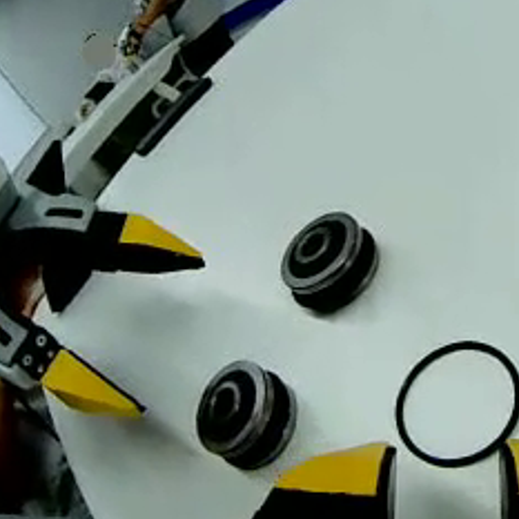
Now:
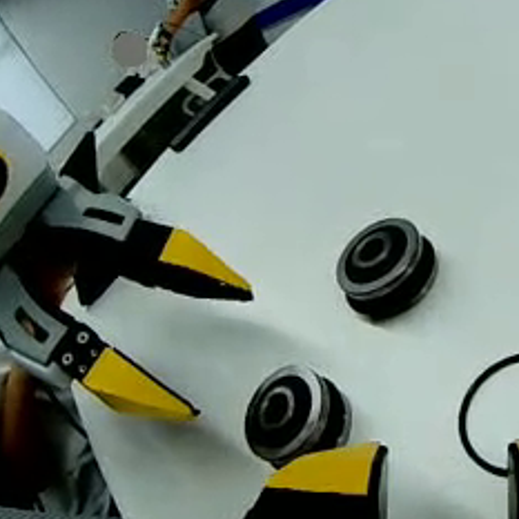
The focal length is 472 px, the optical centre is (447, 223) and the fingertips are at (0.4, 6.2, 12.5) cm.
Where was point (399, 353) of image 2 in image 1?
[341, 345]
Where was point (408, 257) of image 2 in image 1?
[347, 250]
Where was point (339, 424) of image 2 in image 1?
[284, 416]
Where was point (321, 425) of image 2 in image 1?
[265, 418]
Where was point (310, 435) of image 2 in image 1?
[255, 428]
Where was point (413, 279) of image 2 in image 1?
[353, 272]
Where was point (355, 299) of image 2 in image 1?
[298, 293]
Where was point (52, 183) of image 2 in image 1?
[14, 193]
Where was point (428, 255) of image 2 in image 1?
[368, 247]
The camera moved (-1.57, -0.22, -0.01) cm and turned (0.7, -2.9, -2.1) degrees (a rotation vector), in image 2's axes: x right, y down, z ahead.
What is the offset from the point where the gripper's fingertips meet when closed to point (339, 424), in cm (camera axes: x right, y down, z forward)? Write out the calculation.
Match in image 1: (284, 416)
Lens distortion: too large to triangulate
Depth ≈ 16.0 cm
Right of the camera ≈ -4.0 cm
Down from the camera ≈ 7.4 cm
Offset = (right, down, depth) - fingertips = (-4.0, 7.4, 16.0) - (0.4, 6.2, 12.5) = (-4.4, 1.2, 3.5) cm
If I closed now, would that point be between the fingertips? no
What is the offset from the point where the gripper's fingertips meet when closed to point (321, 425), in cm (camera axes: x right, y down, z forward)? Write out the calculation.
Match in image 1: (265, 418)
Lens distortion: too large to triangulate
Depth ≈ 15.4 cm
Right of the camera ≈ -4.5 cm
Down from the camera ≈ 7.3 cm
Offset = (right, down, depth) - fingertips = (-4.5, 7.3, 15.4) - (0.4, 6.2, 12.5) = (-4.9, 1.1, 2.9) cm
If I closed now, would that point be between the fingertips? no
